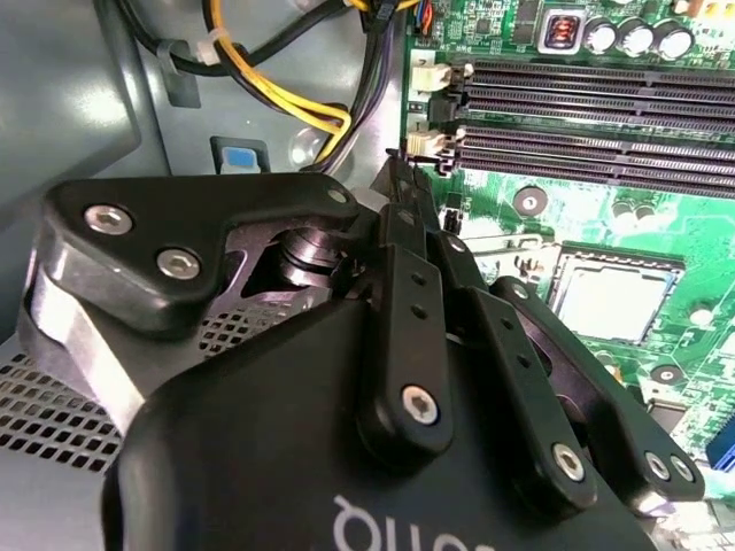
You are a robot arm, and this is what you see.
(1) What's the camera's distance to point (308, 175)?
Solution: Around 4.7 inches.
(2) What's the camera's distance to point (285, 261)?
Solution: Around 4.7 inches.
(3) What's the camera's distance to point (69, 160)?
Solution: Around 6.2 inches.
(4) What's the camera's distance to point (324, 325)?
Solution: Around 3.3 inches.
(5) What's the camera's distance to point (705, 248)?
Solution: Around 6.3 inches.
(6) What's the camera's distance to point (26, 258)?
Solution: Around 5.9 inches.
